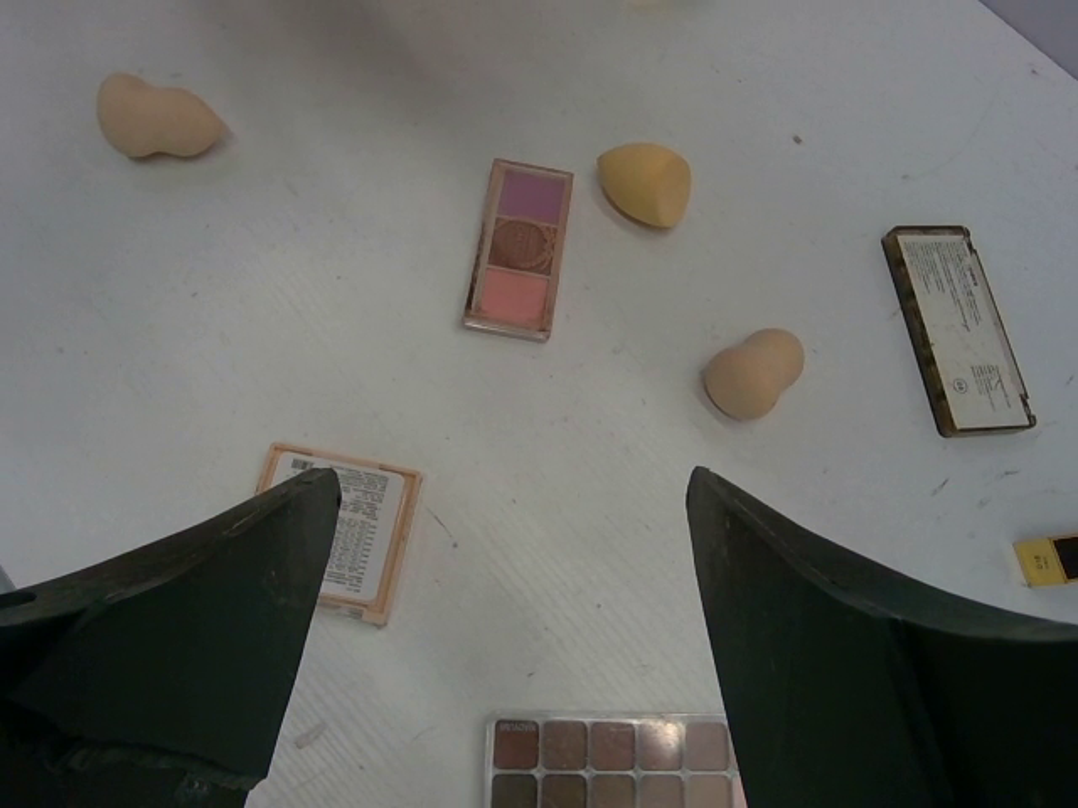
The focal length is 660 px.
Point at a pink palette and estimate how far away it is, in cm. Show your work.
Pixel: (526, 214)
Edge pixels: (481, 243), (560, 258)
Size in pixels = sqrt((560 - 481)**2 + (258 - 243)**2) = 80 px
Actual size ~ 4.4 cm
Depth = focal length * actual size / size in pixels = 660 * 4.4 / 80 = 36.3 cm
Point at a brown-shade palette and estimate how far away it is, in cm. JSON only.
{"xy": [548, 761], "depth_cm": 27.8}
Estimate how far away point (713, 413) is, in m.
0.35
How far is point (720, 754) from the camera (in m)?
0.29
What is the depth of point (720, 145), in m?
0.41
